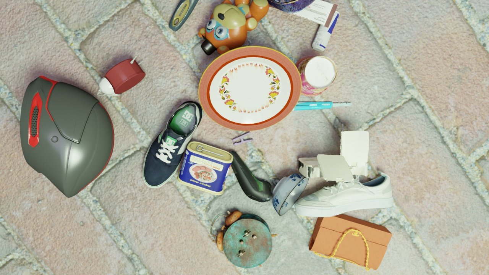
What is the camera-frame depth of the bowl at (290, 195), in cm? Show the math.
Edge pixels: (301, 174), (274, 209)
True span across the view ≈ 10.3 cm
Span in pixels = √((301 − 274)² + (209 − 174)²) = 44 px
Focal length ≈ 350 px
Distance from the camera = focal length × true span / span in pixels = 350 × 10.3 / 44 = 81.9 cm
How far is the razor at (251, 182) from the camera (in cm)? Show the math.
Edge pixels: (230, 151), (268, 200)
True span across the view ≈ 15.2 cm
Span in pixels = √((268 − 230)² + (200 − 151)²) = 62 px
Distance from the camera = focal length × true span / span in pixels = 350 × 15.2 / 62 = 85.8 cm
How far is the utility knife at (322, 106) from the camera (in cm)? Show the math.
Edge pixels: (294, 106), (351, 103)
True span across the view ≈ 13.8 cm
Span in pixels = √((351 − 294)² + (106 − 103)²) = 57 px
Distance from the camera = focal length × true span / span in pixels = 350 × 13.8 / 57 = 84.7 cm
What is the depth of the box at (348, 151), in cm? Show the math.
Edge pixels: (298, 158), (368, 158)
True span across the view ≈ 15.2 cm
Span in pixels = 368 − 298 = 70 px
Distance from the camera = focal length × true span / span in pixels = 350 × 15.2 / 70 = 76.0 cm
